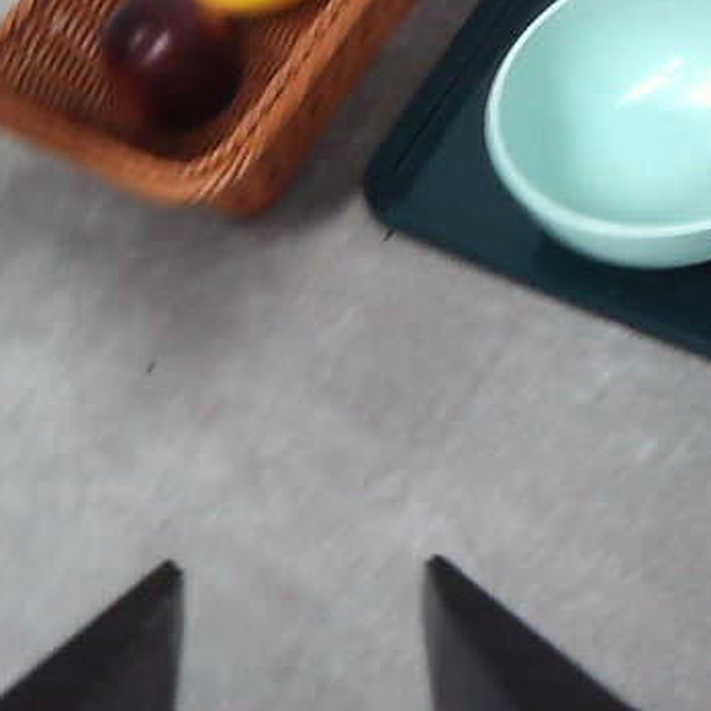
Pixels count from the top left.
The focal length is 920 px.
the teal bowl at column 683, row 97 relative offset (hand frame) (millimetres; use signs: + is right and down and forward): [+150, -40, +271]
